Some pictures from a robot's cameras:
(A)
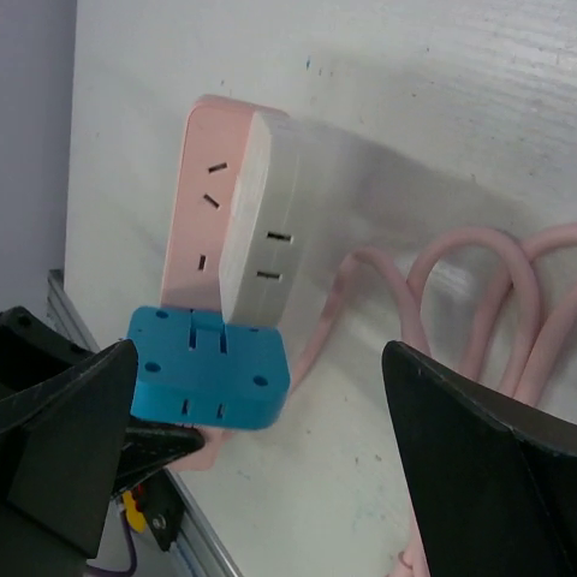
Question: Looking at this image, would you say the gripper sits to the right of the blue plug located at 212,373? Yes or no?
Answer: yes

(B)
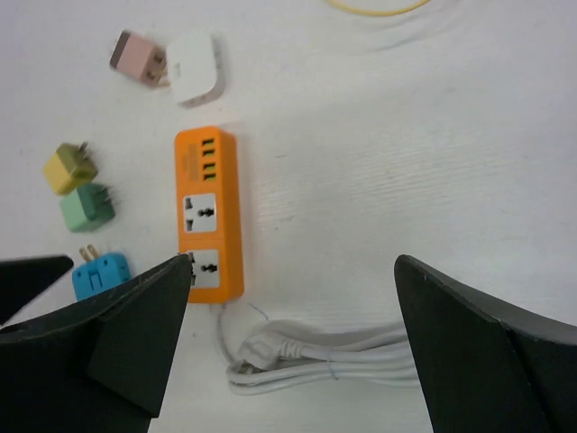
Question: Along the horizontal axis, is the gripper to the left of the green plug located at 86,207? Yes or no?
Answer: no

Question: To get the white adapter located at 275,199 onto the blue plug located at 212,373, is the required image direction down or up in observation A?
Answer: down

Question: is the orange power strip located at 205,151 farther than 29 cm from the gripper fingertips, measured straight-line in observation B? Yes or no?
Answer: no

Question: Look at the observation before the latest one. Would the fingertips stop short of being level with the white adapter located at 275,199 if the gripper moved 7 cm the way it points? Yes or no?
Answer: no

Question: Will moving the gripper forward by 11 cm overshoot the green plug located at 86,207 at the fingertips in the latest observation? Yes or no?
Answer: no

